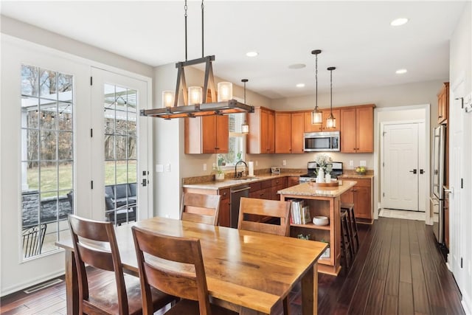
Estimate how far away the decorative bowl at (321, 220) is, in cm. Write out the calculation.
Edge pixels: (312, 220), (329, 220)
Physical size ≈ 19.4 cm
Size in pixels = 329 − 312 = 17 px
Focal length ≈ 280 px
Depth = focal length × physical size ÷ size in pixels = 280 × 19.4 ÷ 17 = 319.5 cm
